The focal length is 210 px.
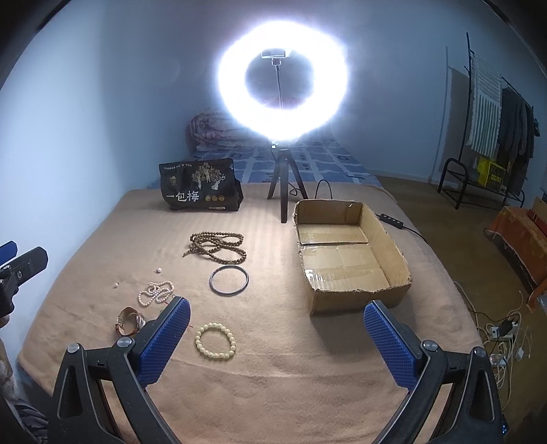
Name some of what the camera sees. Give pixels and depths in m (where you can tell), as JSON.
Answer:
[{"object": "dark bangle", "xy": [229, 280]}, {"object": "long brown bead necklace", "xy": [216, 247]}, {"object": "cream bead bracelet", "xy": [215, 341]}, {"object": "brown-strapped watch", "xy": [129, 321], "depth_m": 0.281}, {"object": "open cardboard box", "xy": [393, 253], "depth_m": 0.338}, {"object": "tan blanket", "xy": [274, 369], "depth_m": 0.239}]

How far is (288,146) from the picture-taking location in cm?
47.7

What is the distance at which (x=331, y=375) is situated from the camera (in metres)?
0.226

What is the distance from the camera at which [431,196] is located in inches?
57.98

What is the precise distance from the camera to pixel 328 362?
0.242m

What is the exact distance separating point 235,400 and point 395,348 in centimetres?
22.8

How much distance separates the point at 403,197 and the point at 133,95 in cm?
183.8

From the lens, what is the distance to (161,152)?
88.1 centimetres

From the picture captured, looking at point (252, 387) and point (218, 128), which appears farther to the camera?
point (218, 128)

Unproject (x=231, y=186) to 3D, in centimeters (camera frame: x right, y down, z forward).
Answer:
(-11.1, -13.1, 52.3)

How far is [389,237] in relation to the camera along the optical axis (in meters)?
0.358

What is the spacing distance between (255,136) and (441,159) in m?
1.893

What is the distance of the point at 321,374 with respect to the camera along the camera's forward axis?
0.748ft

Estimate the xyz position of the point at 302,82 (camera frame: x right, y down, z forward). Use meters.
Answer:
(0.058, -0.336, 0.363)

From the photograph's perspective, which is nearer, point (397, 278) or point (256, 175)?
point (397, 278)

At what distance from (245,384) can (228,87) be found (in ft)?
1.847

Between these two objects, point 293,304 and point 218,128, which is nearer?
point 293,304

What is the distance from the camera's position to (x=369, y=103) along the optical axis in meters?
1.385
